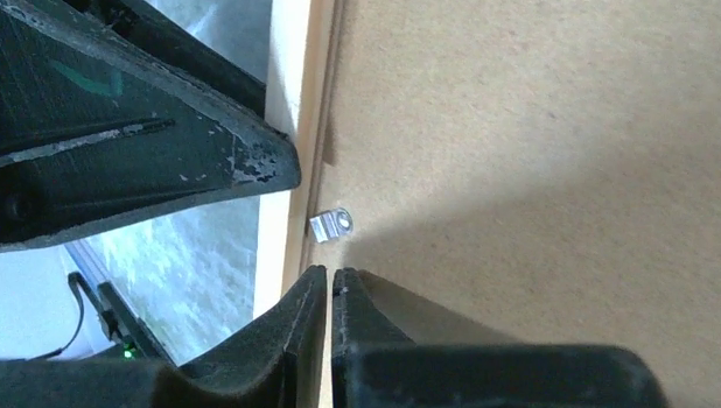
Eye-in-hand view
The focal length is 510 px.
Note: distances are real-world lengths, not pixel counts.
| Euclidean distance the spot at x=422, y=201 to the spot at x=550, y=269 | 33 millimetres |
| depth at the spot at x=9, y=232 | 126 millimetres |
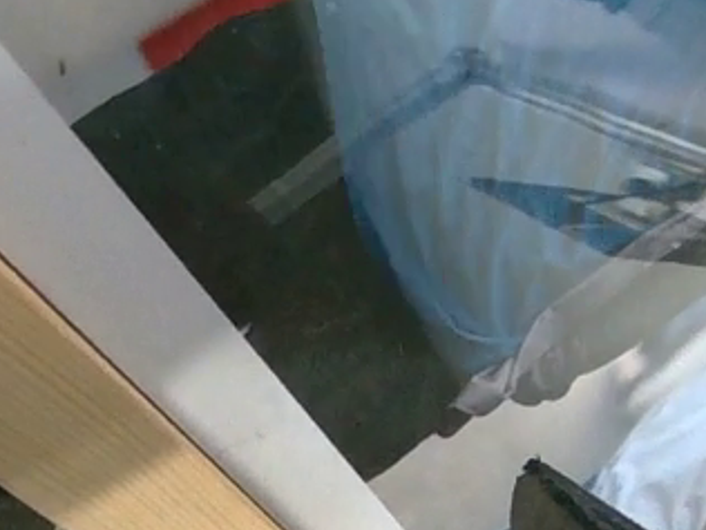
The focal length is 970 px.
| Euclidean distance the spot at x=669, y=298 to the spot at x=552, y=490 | 91 millimetres |
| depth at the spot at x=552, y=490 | 125 millimetres |
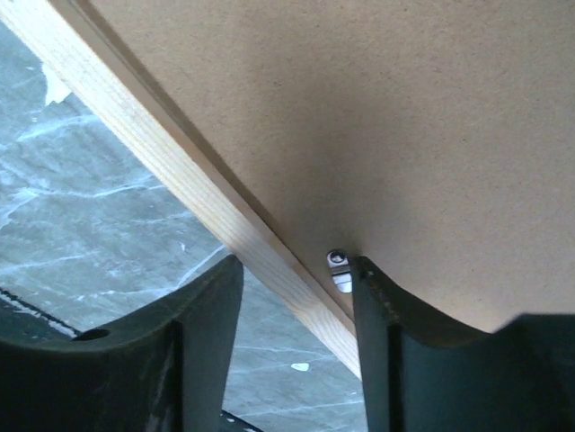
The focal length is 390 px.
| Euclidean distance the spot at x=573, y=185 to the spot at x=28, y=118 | 186 millimetres |
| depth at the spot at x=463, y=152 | 120 millimetres |
